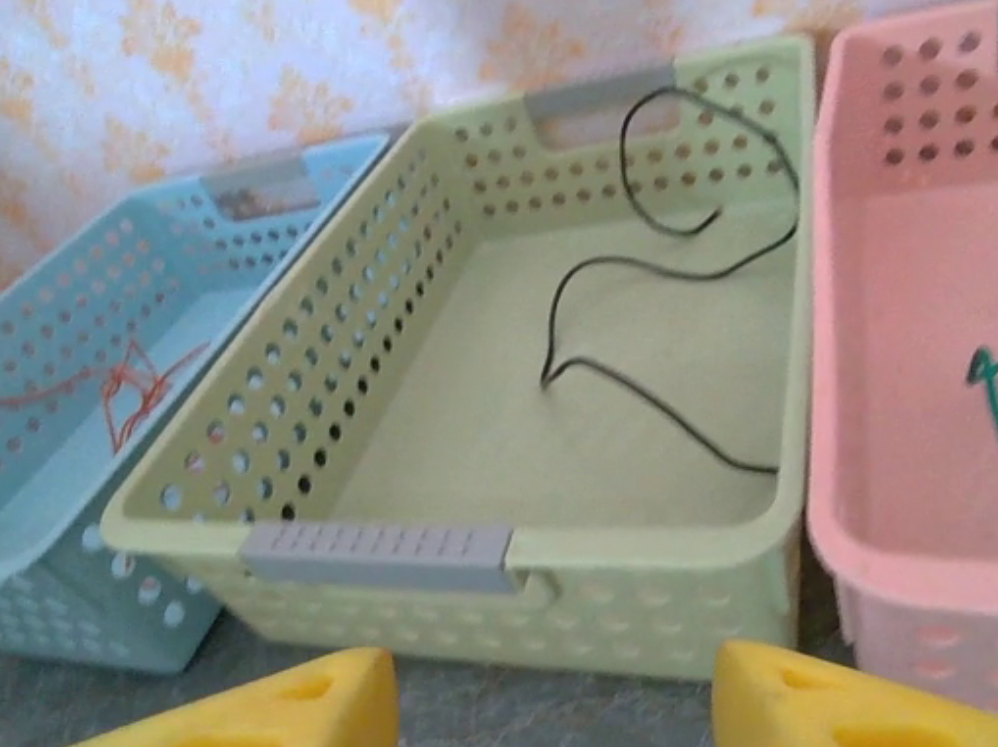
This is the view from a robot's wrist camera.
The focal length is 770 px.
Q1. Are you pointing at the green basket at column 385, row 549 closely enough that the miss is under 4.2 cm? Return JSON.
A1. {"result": false}

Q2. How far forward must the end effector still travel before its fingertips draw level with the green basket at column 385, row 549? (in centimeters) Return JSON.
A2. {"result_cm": 8.2}

